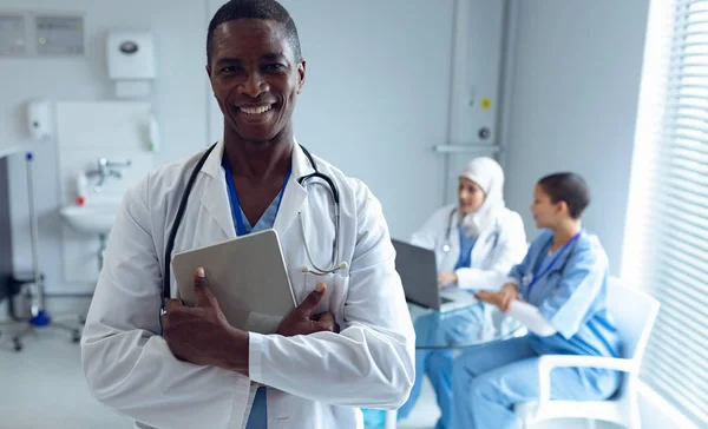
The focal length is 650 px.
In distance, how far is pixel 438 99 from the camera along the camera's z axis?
421 centimetres

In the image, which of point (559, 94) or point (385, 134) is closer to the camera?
point (559, 94)

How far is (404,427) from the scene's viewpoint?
280 cm

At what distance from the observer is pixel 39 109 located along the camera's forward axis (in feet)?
12.4

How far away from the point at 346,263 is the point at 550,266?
1.52m

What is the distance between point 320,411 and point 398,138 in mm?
3284

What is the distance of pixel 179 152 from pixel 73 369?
4.67 feet

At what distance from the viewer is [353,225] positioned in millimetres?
1104

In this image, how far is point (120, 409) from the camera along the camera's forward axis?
103 centimetres

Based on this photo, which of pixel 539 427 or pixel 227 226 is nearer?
pixel 227 226

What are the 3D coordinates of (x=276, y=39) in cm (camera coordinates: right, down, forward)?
(-12, -27, 102)

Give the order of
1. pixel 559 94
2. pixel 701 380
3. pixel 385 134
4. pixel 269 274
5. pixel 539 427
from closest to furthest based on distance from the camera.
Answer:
pixel 269 274, pixel 701 380, pixel 539 427, pixel 559 94, pixel 385 134

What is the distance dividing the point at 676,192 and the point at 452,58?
1969 mm

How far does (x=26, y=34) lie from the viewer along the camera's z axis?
382cm

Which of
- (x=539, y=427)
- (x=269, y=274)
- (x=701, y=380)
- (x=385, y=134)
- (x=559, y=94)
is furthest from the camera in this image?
(x=385, y=134)

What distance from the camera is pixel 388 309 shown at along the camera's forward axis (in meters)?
1.08

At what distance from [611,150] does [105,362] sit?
255 cm

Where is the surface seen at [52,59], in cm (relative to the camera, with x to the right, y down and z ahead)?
(-179, -92, 387)

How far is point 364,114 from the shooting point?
13.8ft

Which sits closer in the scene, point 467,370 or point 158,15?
point 467,370

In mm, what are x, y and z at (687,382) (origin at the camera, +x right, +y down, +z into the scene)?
(1257, 634, 2463)

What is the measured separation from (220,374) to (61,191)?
340 centimetres

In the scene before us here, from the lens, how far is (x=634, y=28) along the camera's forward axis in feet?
9.12
